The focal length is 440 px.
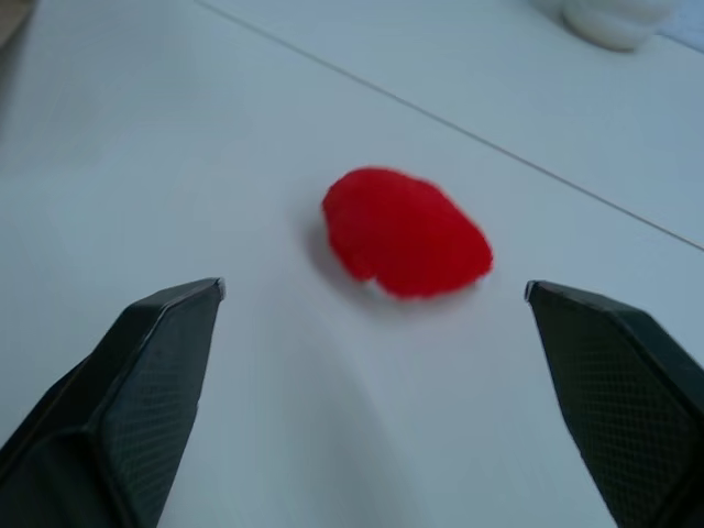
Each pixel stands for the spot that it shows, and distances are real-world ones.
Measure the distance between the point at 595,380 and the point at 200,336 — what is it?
0.07 meters

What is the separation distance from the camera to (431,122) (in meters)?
0.29

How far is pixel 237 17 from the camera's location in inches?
12.60

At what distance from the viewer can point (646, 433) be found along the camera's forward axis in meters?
0.06

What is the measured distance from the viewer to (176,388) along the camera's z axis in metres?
0.07

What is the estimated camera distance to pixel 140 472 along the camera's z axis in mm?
61

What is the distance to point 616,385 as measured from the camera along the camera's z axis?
0.07 m

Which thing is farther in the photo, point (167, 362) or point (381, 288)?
point (381, 288)

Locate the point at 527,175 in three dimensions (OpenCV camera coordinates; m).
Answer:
(0.120, -0.056, 0.285)

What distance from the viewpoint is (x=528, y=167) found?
29.0 centimetres

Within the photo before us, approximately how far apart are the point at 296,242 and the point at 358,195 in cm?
3.7

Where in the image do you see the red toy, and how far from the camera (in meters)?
[407, 231], 0.178 meters

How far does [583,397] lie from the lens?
3.05 inches

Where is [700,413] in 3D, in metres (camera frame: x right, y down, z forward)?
(0.045, 0.020, 0.054)

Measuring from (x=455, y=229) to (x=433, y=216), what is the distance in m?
0.01

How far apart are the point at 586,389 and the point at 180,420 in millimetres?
72

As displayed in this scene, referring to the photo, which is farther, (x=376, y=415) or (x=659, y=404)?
(x=376, y=415)

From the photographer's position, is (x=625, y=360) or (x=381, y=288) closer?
(x=625, y=360)
